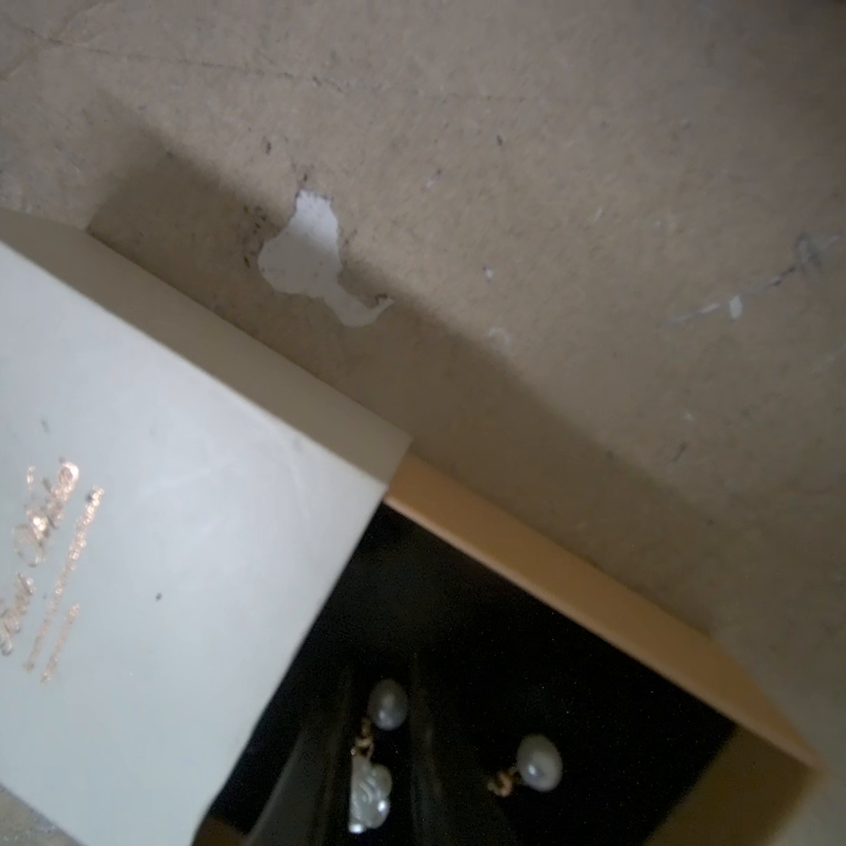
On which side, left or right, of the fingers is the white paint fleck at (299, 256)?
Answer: left
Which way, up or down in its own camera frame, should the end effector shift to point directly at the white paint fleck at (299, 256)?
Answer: up
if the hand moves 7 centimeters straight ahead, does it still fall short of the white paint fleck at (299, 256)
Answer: nope
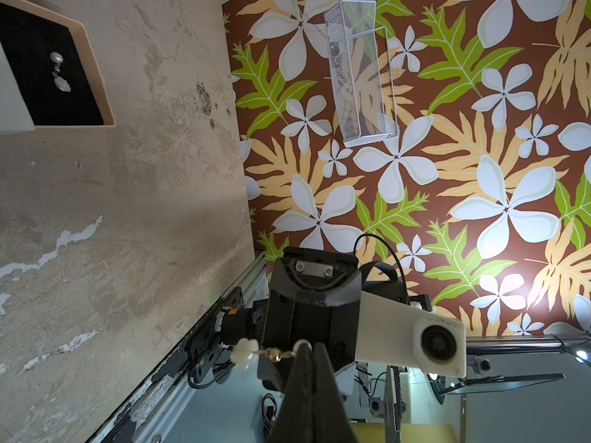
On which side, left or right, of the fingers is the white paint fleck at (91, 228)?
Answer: left
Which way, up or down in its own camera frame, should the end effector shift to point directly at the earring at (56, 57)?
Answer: up
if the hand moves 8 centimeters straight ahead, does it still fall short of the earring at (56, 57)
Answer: yep
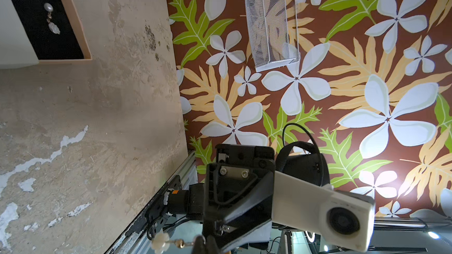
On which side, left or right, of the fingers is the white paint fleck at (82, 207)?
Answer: left
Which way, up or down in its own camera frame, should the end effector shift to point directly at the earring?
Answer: up
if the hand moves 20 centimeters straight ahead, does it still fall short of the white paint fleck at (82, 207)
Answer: nope
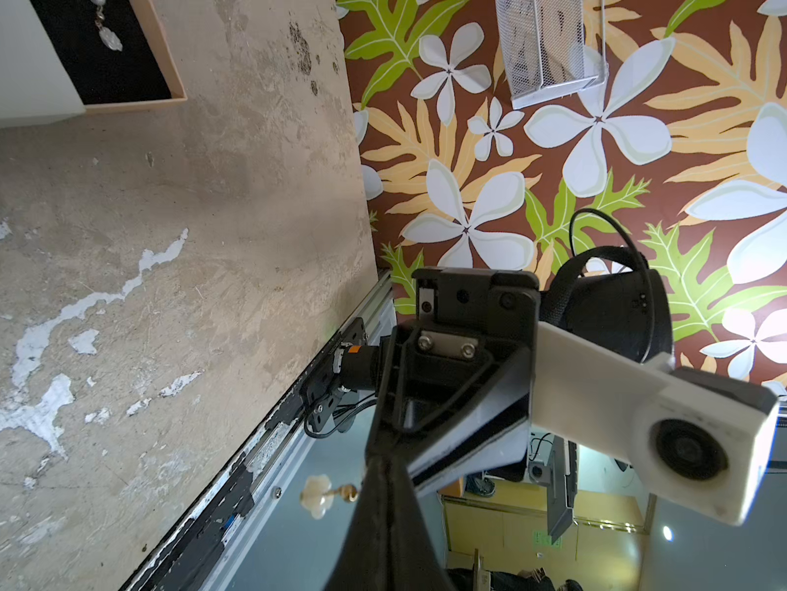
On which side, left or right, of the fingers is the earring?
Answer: left
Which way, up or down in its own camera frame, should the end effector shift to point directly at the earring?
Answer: up
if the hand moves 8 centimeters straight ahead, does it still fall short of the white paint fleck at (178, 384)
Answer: yep
